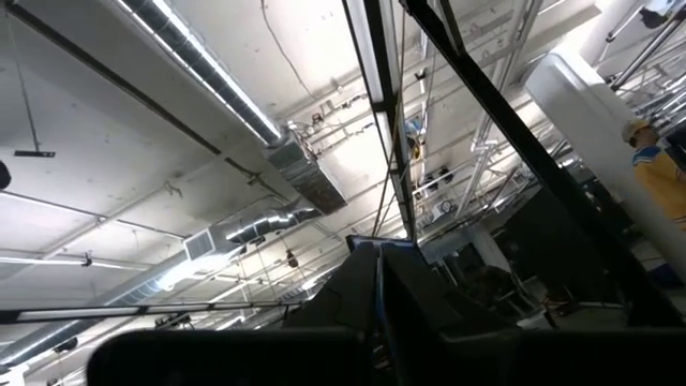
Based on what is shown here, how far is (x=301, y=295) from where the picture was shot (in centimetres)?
543.4

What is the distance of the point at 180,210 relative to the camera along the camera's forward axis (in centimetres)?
335.3

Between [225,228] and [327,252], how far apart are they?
2.20 metres

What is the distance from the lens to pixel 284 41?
2.27m

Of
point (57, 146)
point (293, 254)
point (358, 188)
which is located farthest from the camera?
point (293, 254)

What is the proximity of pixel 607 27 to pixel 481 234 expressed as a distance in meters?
2.75

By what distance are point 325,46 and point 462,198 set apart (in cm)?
344.6

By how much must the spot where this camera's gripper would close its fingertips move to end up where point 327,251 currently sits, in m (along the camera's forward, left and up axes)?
(5.392, 0.304, -0.852)

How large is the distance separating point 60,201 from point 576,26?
4.72 m

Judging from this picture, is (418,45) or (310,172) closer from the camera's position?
(418,45)

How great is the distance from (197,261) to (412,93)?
2711mm

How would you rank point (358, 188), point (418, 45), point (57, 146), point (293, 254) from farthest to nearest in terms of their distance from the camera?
point (293, 254), point (358, 188), point (418, 45), point (57, 146)

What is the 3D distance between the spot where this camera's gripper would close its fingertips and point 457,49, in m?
0.79

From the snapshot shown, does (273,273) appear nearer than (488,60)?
No

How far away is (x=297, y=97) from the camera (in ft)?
8.95

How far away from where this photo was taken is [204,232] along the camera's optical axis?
3.63 metres

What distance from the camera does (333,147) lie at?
10.961ft

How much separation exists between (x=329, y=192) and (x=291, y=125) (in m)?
0.96

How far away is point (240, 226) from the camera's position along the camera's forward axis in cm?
359.2

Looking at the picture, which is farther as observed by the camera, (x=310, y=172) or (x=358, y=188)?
(x=358, y=188)

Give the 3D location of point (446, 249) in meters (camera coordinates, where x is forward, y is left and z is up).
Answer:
(4.863, -1.406, -0.742)

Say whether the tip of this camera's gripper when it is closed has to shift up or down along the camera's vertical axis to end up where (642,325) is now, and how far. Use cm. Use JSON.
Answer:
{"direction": "down", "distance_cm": 19.0}

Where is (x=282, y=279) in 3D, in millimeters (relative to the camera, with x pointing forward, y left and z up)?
(5255, 962, -1256)

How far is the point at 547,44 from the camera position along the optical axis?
10.985ft

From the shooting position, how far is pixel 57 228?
2.80 meters

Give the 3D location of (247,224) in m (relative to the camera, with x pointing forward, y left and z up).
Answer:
(3.598, 1.025, -0.293)

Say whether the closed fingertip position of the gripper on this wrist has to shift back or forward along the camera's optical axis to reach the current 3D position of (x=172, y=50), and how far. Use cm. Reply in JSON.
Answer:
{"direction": "forward", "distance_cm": 154.2}
